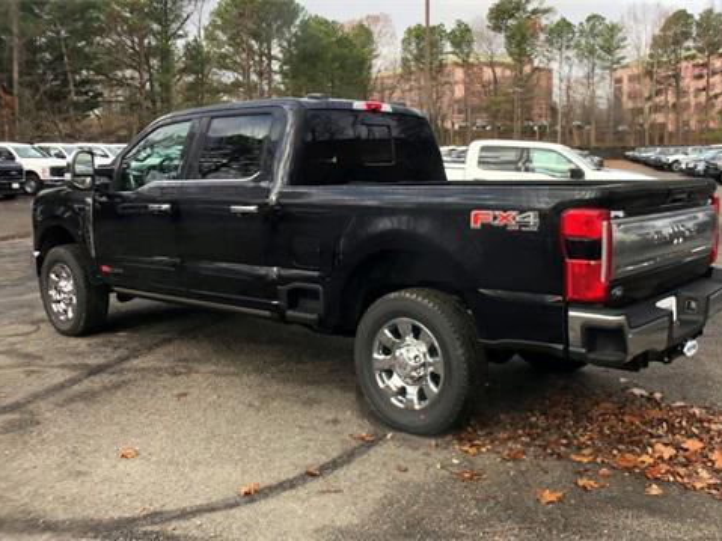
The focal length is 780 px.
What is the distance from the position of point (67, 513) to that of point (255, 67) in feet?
179

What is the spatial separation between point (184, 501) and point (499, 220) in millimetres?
2135

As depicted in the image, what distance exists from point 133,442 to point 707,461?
10.6 feet

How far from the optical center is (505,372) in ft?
19.5

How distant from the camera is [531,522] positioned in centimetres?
359

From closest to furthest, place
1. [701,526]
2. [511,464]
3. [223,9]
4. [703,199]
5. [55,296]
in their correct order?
1. [701,526]
2. [511,464]
3. [703,199]
4. [55,296]
5. [223,9]

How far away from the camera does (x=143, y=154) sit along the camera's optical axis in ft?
20.8

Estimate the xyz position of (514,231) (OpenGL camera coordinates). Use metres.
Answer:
(0.80, 0.20, -4.06)

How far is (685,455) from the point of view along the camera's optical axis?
14.1ft

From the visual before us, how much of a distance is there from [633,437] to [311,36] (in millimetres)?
55235

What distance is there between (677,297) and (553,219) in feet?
3.51

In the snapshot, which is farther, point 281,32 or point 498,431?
point 281,32

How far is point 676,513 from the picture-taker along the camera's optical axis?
12.0 ft

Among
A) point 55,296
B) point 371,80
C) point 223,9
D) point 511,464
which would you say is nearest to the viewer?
point 511,464

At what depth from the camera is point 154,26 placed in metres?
53.8

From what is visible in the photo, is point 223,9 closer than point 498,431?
No

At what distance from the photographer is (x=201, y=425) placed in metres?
4.88

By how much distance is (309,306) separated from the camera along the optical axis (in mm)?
5178

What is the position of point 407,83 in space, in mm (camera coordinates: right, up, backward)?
(4775, 19068, -79658)

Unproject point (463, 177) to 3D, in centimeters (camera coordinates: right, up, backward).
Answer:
(195, 177, -1479)

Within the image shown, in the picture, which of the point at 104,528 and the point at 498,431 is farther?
the point at 498,431

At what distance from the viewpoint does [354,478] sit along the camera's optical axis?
4115mm

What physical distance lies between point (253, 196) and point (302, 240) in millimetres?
509
